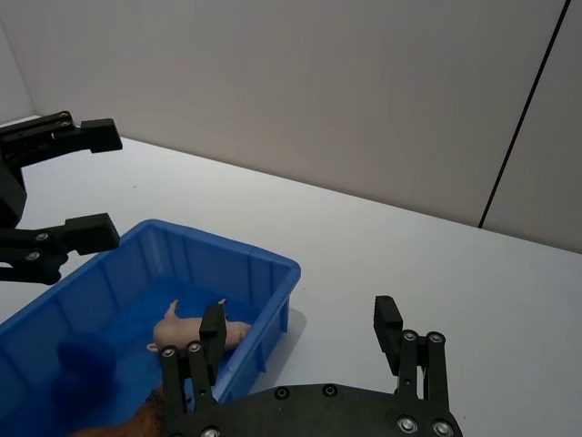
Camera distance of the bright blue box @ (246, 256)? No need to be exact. Measured from the camera, the bright blue box @ (246, 256) is 13 inches away.
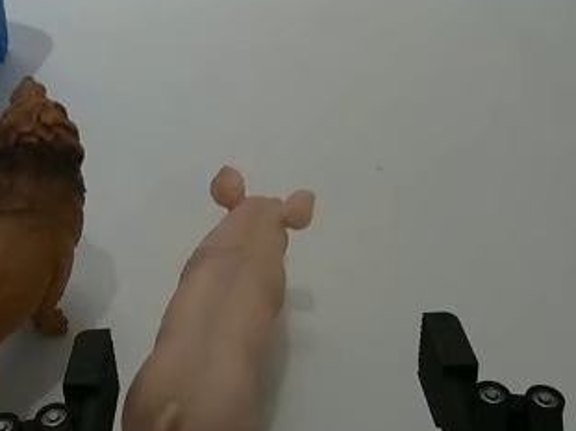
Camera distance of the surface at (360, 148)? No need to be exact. Measured from the camera, the surface at (360, 148) is 12 inches away.
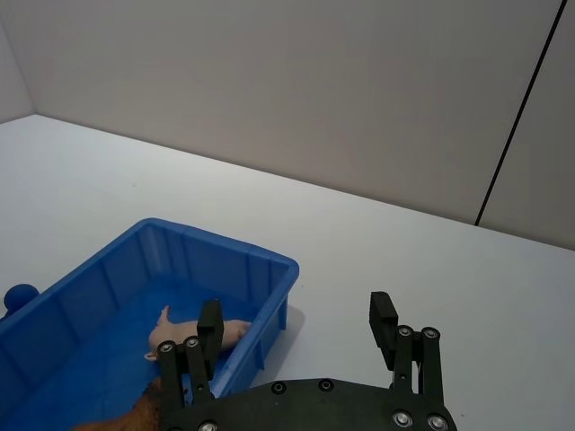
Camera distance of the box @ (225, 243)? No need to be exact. Measured from the camera, the box @ (225, 243) is 13 inches away.
